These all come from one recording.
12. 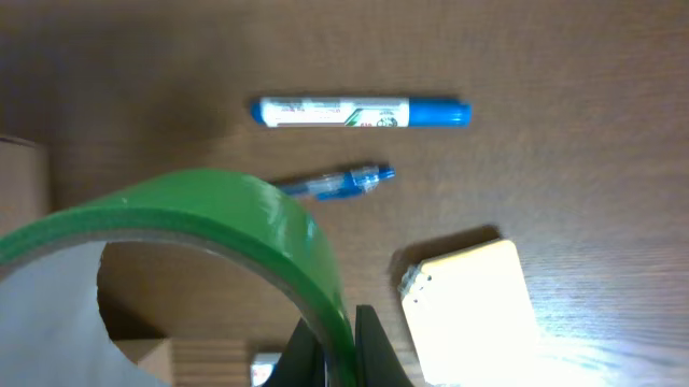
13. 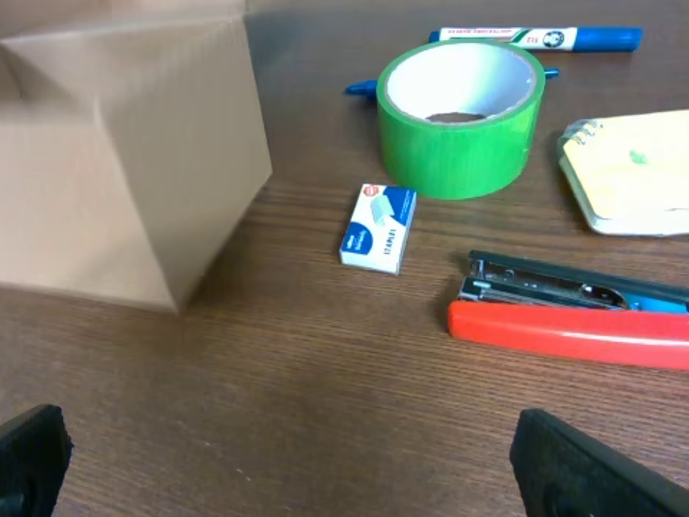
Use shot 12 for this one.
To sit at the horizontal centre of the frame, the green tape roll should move right.
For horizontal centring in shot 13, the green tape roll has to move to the left.
